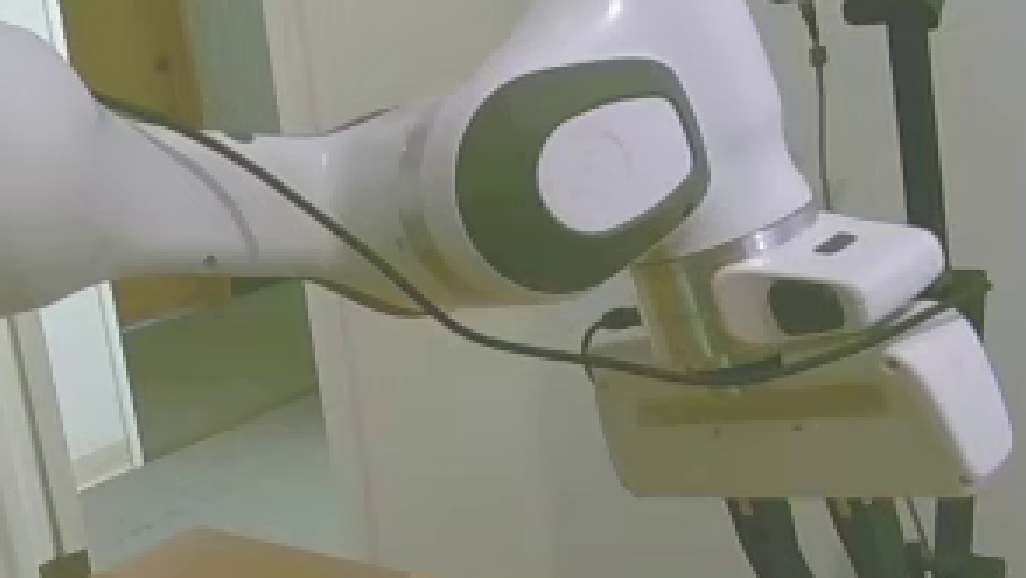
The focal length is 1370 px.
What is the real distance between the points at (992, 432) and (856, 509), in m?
0.07
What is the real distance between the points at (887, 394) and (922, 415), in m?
0.02
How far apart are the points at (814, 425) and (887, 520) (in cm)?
5.8
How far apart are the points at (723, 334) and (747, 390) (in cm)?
4.7
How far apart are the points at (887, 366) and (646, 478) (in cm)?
16.3
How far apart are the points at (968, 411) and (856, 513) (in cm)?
8.1
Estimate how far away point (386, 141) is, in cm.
57.2
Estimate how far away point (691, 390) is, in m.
0.63
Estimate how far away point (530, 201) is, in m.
0.50
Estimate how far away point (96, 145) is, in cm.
46.5
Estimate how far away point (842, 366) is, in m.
0.56
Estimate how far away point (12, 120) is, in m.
0.42
